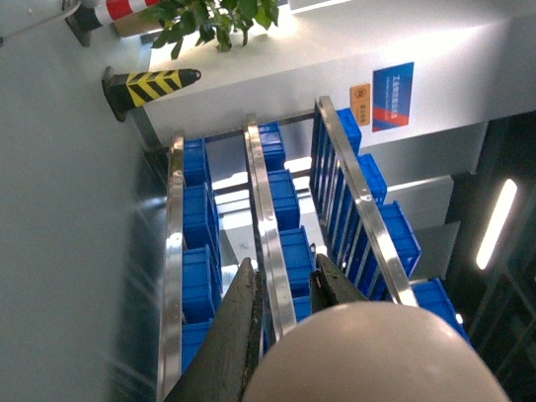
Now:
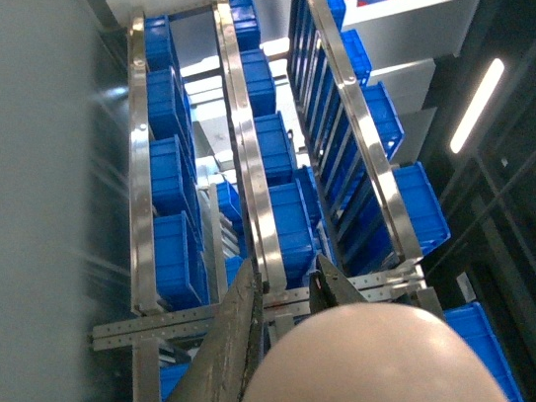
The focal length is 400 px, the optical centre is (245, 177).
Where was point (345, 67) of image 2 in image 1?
[362, 186]
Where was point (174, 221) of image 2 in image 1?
[202, 329]
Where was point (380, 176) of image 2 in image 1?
[400, 292]
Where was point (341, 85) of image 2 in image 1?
[357, 200]
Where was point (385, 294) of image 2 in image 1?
out of view
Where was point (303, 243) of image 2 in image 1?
hidden
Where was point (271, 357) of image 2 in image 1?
on the gripper
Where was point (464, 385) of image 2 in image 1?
on the gripper
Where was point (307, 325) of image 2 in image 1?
on the gripper
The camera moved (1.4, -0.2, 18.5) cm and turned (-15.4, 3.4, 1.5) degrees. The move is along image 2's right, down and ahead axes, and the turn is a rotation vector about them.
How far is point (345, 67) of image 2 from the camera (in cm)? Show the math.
Match in image 1: (362, 186)
Lens distortion: small
Corrected for the turn = (362, 186) rotated by (15.4, -3.4, -1.5) degrees = (339, 74)
Parallax in y = 74 - 67 = 7 px, too small to triangulate
Depth: about 204.3 cm
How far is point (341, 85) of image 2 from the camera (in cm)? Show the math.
Match in image 1: (357, 200)
Lens distortion: small
Corrected for the turn = (357, 200) rotated by (15.4, -3.4, -1.5) degrees = (333, 89)
Parallax in x = 333 - 341 = -8 px, too small to triangulate
Depth: about 199.0 cm
